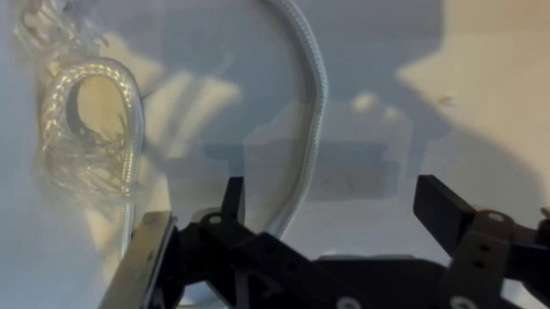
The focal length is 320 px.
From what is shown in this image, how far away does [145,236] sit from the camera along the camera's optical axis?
102 mm

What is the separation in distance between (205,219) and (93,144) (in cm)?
7.2

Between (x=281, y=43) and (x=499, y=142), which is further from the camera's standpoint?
(x=499, y=142)

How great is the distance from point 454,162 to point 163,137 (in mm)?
151

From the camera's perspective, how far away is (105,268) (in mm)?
171

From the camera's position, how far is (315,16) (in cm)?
13.9

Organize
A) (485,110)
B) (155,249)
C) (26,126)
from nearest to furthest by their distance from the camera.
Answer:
(155,249) < (26,126) < (485,110)

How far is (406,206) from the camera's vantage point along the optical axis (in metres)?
0.176

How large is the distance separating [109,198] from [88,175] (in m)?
0.015

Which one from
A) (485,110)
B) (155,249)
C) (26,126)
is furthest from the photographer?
(485,110)

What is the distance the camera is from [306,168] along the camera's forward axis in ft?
0.530

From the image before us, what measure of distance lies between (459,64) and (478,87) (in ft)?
0.054

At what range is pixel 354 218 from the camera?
17.6cm

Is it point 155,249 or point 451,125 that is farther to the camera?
point 451,125

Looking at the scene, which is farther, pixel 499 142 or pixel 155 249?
pixel 499 142

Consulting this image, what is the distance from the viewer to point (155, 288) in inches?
3.26

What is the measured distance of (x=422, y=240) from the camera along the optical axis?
0.187 meters

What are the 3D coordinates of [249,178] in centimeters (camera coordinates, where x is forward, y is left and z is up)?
(16.3, 1.3, -1.2)

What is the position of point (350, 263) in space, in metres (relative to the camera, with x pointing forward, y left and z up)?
(0.091, -0.022, -0.031)

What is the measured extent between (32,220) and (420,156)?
200mm

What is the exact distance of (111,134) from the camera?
0.146 m

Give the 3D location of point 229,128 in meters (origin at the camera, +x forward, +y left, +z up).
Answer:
(0.152, 0.022, 0.013)

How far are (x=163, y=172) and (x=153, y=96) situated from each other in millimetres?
37
